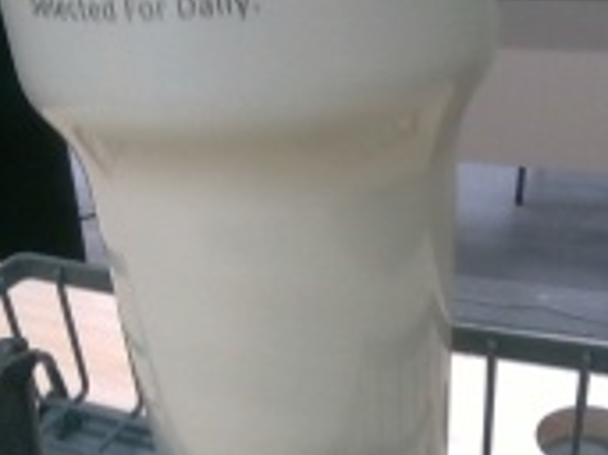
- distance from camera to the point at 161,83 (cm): 12.8
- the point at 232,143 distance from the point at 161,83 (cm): 1.5
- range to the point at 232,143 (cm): 13.3
